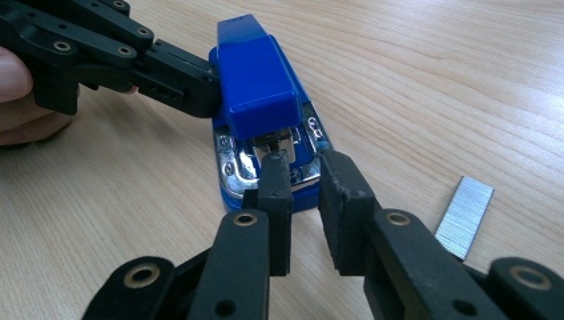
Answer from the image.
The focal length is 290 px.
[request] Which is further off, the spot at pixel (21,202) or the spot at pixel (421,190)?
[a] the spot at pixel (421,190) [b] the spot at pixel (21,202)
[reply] b
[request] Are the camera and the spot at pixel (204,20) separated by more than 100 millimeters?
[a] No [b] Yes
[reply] b
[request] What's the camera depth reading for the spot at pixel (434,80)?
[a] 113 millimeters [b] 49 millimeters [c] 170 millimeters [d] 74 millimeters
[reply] c
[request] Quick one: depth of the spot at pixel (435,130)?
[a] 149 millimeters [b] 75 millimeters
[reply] a
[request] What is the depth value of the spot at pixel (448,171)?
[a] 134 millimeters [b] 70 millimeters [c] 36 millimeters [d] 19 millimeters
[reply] a
